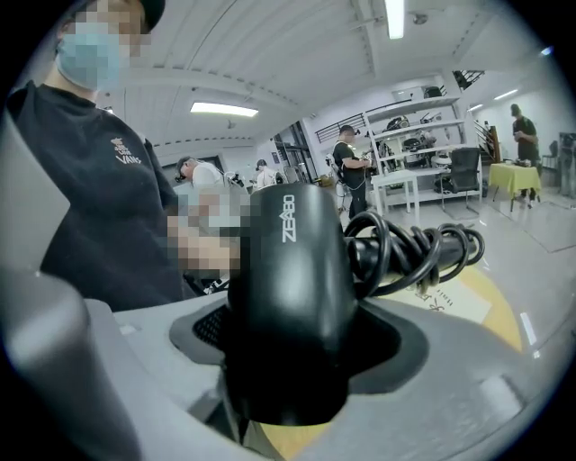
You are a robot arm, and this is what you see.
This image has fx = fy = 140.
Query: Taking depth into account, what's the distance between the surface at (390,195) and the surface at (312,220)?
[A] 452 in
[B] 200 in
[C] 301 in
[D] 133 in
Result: D
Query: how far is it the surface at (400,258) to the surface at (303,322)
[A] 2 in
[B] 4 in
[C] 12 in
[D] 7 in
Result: B
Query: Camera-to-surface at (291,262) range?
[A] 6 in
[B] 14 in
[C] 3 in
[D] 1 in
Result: C
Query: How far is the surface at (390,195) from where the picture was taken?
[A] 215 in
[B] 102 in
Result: B
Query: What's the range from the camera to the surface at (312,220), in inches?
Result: 3 in.
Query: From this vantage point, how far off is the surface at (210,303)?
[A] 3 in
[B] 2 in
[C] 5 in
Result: A
